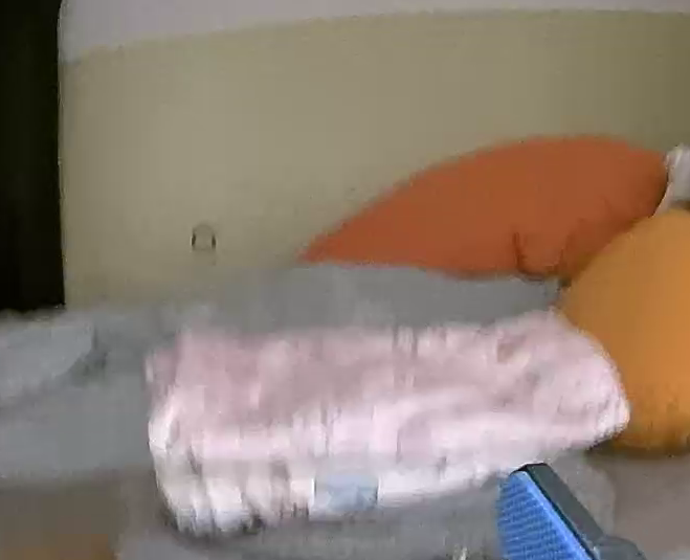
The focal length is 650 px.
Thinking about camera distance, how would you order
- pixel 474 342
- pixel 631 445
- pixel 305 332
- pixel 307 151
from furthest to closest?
pixel 307 151
pixel 305 332
pixel 631 445
pixel 474 342

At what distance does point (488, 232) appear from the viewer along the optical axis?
34.04 inches

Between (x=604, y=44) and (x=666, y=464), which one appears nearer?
(x=666, y=464)

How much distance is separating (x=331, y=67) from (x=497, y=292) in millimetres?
464

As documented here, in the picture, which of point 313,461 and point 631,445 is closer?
point 313,461

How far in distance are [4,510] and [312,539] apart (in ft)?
1.042

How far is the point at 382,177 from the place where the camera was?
102.7cm

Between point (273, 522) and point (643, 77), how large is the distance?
113.0cm

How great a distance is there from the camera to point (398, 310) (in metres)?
0.762

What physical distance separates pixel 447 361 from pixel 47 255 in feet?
2.476

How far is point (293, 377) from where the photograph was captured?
1.199ft

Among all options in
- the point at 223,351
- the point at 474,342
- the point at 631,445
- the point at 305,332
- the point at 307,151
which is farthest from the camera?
the point at 307,151

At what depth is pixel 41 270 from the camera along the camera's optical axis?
927 millimetres

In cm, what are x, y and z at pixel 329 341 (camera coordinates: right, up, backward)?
(-1.0, -3.9, -40.8)

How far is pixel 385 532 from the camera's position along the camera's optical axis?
0.321 metres

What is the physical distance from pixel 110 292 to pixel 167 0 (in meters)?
0.490

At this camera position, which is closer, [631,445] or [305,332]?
[631,445]

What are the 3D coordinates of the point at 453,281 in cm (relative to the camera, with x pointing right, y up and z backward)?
(14.0, -0.1, -81.3)

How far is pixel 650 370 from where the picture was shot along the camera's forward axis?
46.0 cm

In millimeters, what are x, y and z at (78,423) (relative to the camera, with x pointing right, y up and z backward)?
(-256, -142, -576)

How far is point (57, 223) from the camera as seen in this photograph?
0.936 m

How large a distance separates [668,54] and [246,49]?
83.4 cm

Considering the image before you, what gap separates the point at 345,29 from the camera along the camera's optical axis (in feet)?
3.306
